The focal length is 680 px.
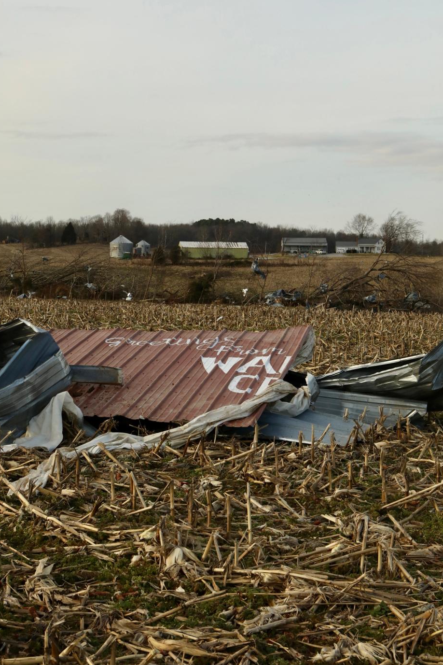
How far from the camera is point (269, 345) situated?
9579 millimetres

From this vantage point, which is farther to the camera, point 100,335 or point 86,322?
point 86,322

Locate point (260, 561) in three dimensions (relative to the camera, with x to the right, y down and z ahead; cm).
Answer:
(27, 159, 472)

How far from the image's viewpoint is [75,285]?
3184 centimetres

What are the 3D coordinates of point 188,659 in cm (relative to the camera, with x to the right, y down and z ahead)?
(-17, 175, 365)

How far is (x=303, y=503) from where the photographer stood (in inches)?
230

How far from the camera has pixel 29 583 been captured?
446 cm

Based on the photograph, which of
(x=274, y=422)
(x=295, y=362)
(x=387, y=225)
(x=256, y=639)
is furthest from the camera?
(x=387, y=225)

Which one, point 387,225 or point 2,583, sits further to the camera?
point 387,225

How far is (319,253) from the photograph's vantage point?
3024 inches

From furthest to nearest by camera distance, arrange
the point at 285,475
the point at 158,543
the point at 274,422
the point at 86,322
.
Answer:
the point at 86,322 > the point at 274,422 > the point at 285,475 > the point at 158,543

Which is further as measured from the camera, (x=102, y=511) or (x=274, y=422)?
(x=274, y=422)

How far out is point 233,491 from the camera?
606 centimetres

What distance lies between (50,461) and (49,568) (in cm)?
191

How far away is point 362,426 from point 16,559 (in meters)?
4.35

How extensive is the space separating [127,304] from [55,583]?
1909 cm

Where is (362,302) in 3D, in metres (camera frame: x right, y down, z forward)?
(5.61, -1.19, 27.26)

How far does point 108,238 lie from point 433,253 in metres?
36.9

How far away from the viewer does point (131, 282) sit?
3282 centimetres

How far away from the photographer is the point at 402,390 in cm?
844

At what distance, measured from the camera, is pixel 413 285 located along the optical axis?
92.6ft

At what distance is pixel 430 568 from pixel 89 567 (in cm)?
237

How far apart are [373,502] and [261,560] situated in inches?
60.1
